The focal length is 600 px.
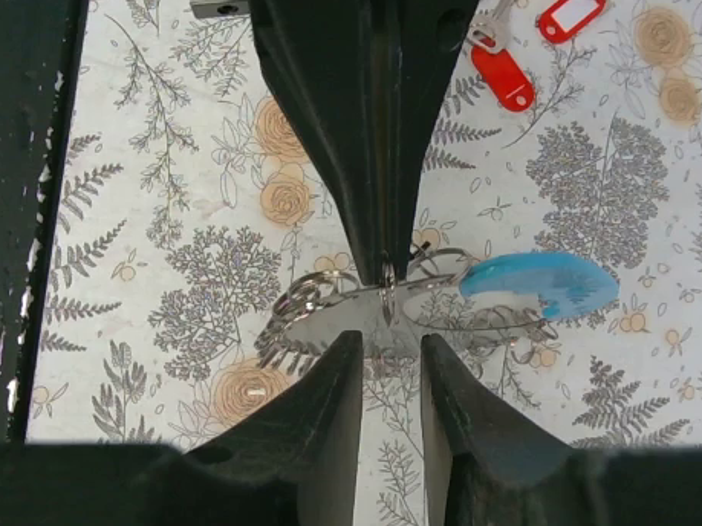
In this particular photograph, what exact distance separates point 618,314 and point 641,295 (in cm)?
1.9

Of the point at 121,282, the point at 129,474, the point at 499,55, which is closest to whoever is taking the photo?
the point at 129,474

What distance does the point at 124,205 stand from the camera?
1.052 feet

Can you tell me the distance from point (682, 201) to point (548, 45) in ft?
0.41

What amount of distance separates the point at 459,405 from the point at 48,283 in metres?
0.28

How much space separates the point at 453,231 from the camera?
335 millimetres

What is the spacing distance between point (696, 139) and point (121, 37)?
340 mm

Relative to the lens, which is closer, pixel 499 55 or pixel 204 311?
pixel 204 311

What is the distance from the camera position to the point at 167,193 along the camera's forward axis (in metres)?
0.32

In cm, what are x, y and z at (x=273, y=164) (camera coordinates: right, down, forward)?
(-4.2, -5.3, 33.0)

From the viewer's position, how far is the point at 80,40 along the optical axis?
0.33 meters

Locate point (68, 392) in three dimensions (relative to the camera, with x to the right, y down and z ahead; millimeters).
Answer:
(-142, 65, 308)

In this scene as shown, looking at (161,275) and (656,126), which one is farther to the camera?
(656,126)

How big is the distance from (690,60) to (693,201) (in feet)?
0.29

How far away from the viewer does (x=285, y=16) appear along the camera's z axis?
118mm

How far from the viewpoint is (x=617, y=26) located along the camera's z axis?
0.36 meters

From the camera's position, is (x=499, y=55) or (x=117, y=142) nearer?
(x=117, y=142)

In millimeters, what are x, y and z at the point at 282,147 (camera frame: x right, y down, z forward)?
(-37, -63, 331)

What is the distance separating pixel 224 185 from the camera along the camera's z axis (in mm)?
326

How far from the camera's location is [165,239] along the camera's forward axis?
0.32 meters

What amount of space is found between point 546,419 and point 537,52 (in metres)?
0.21

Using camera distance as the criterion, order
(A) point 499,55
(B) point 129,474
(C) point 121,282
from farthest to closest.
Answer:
(A) point 499,55, (C) point 121,282, (B) point 129,474

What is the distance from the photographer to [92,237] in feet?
1.04
